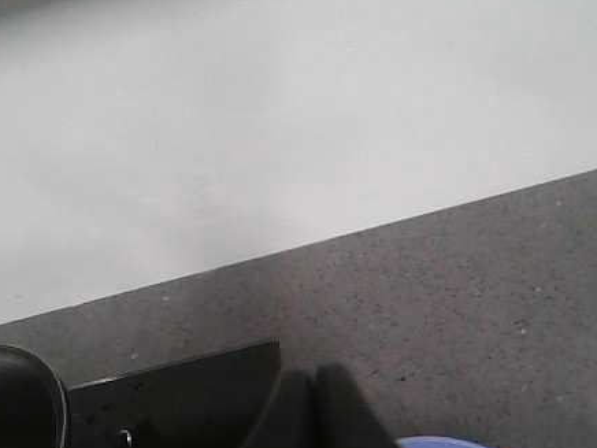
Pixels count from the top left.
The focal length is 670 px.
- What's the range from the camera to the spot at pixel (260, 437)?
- 8.8 cm.
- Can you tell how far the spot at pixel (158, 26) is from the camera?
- 46.6 cm.
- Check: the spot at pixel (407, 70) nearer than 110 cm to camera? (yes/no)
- Yes.
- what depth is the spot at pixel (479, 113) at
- 53.2 cm.
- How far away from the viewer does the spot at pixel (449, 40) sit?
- 48.8 cm.
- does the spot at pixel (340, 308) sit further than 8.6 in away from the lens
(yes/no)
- Yes.
